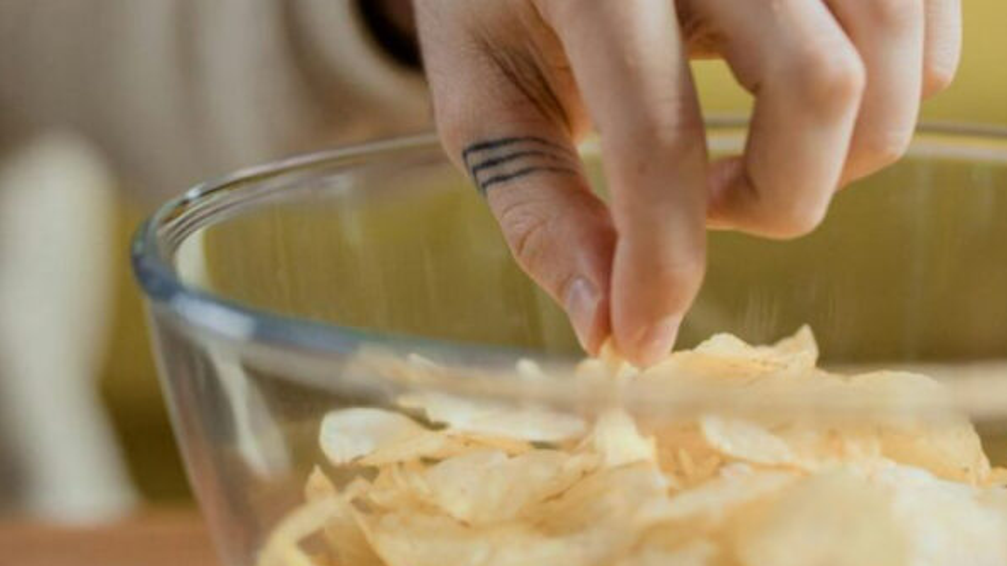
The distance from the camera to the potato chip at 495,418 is 60.3 centimetres.
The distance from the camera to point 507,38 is 71.6 centimetres.
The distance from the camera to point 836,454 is 57.7 centimetres.
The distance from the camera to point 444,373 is 57.1 centimetres.
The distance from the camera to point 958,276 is 76.0 centimetres.
